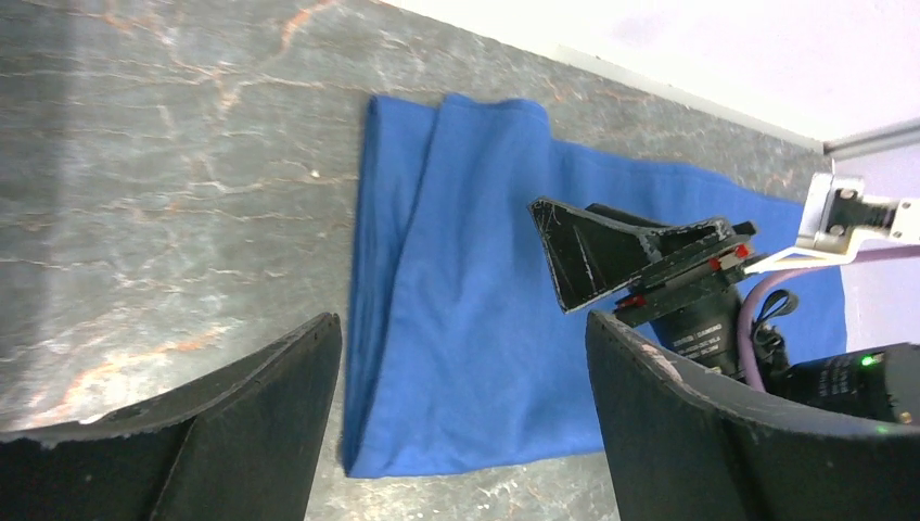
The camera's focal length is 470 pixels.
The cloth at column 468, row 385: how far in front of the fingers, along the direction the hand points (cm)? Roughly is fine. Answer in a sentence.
The fingertips would draw level with the cloth at column 468, row 385 after a forward move of 9 centimetres.

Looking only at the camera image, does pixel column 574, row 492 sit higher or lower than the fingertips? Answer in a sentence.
In the camera image, pixel column 574, row 492 appears lower than the fingertips.

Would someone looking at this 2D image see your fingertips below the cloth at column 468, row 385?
No.

